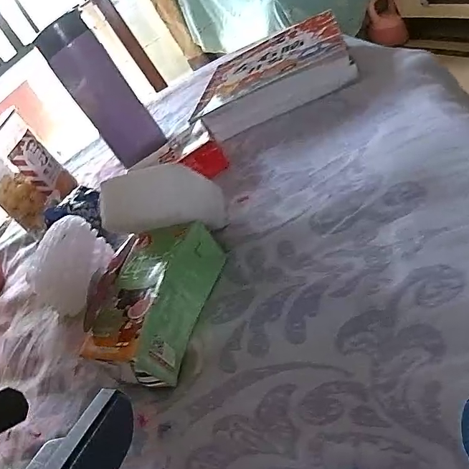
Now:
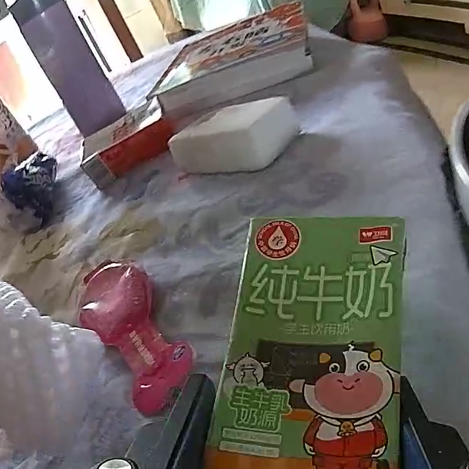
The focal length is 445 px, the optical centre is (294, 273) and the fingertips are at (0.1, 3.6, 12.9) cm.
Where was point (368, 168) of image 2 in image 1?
[443, 174]
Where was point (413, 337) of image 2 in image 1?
out of view
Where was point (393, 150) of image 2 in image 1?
[464, 153]
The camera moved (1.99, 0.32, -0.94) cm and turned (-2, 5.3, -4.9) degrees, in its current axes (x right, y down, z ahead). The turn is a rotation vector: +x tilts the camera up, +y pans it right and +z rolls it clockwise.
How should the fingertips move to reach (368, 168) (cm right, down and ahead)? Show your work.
Match in image 1: (443, 174)
Lens distortion: too large to triangulate
Depth ≈ 21.5 cm
Right of the camera ≈ 3.7 cm
Down from the camera ≈ -5.2 cm
From the fingertips = (right, down, depth) - fingertips = (3.7, -5.2, 21.5) - (0.1, 3.6, 12.9) = (3.6, -8.8, 8.6) cm
Would the fingertips close on that exact spot? no
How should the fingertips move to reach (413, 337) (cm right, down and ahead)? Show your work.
Match in image 1: out of view, so can't triangulate
Depth ≈ 14.8 cm
Right of the camera ≈ 4.1 cm
Down from the camera ≈ 2.2 cm
From the fingertips = (right, down, depth) - fingertips = (4.1, 2.2, 14.8) - (0.1, 3.6, 12.9) = (4.0, -1.4, 1.9) cm
Would the fingertips close on that exact spot? no
